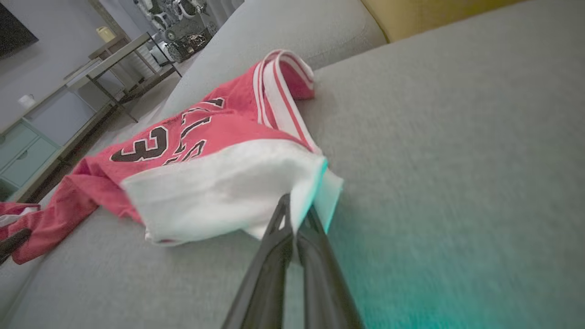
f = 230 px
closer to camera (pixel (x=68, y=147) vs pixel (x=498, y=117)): pixel (x=498, y=117)
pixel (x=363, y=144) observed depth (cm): 15.3
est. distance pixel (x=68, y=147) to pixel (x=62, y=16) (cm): 167.9
